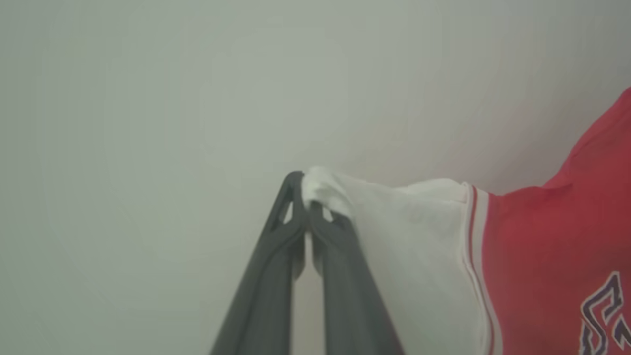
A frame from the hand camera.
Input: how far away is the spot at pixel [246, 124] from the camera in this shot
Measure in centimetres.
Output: approx. 26.7cm
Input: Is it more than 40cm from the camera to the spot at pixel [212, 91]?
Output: no
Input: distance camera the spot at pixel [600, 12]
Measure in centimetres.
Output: approx. 29.2cm
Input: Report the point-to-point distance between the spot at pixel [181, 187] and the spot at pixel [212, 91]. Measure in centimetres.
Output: approx. 8.4cm
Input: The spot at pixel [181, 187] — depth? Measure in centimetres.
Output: approx. 27.1cm
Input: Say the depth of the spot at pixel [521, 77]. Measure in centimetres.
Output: approx. 29.3cm
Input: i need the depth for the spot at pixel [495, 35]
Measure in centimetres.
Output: approx. 28.1cm
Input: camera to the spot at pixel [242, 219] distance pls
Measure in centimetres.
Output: approx. 28.4cm
